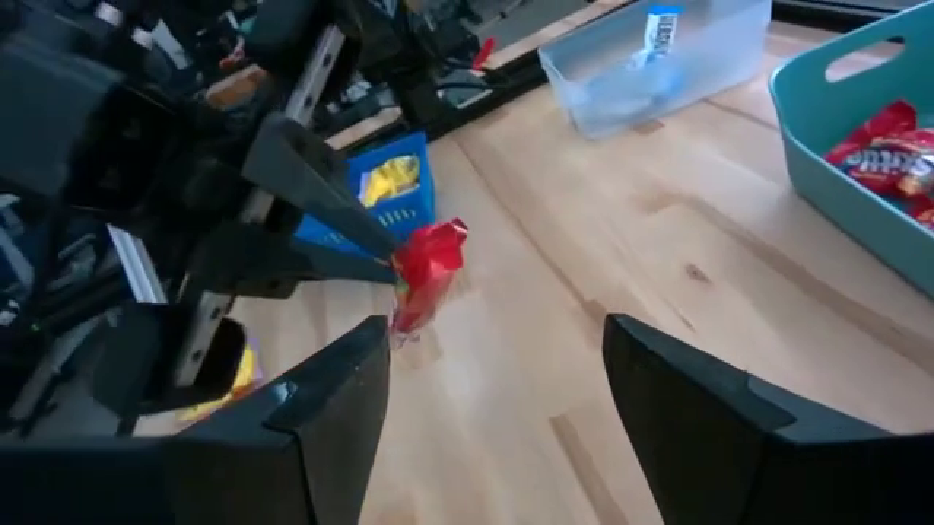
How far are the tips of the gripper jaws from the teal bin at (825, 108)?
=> About 32.0 centimeters
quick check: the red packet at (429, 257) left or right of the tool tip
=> Left
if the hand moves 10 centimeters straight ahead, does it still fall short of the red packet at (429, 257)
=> Nope
